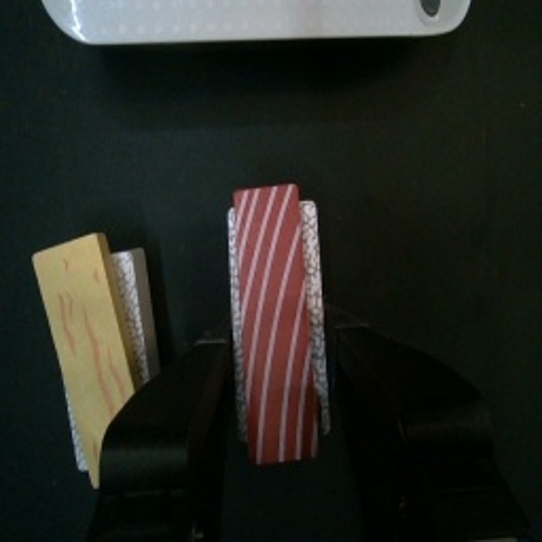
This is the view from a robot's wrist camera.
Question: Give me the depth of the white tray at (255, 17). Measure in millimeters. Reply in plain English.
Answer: About 127 millimetres from the camera.

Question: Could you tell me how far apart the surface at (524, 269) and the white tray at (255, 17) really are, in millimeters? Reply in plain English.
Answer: The distance is about 163 millimetres.

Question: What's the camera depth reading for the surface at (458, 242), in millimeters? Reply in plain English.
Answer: Looks like 167 millimetres.

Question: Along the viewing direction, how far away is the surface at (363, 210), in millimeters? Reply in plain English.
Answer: Close to 161 millimetres.

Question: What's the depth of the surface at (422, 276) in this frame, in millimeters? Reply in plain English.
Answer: Maybe 167 millimetres.

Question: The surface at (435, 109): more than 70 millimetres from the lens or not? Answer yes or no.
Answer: Yes.

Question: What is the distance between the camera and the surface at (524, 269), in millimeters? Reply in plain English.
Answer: 172 millimetres.

